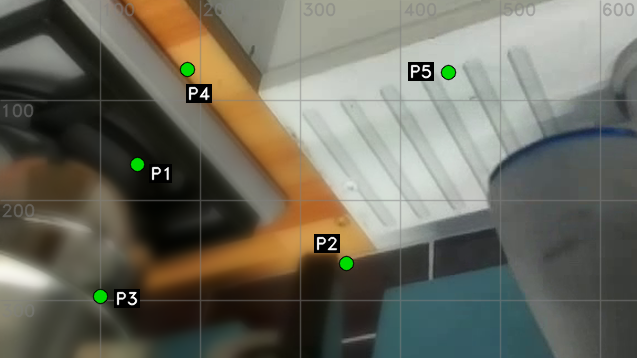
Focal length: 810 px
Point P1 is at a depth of 35.8 cm.
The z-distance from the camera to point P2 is 42.5 cm.
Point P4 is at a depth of 35.0 cm.
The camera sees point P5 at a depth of 32.4 cm.
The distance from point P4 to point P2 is 13.6 cm.
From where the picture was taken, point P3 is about 31.5 cm away.
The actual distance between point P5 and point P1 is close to 13.8 cm.
